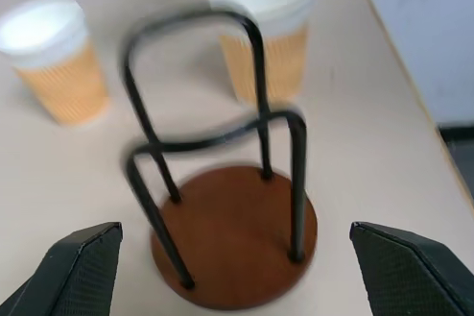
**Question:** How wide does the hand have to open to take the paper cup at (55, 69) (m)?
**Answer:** 0.065 meters.

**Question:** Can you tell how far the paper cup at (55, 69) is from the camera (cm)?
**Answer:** 29.3 centimeters.

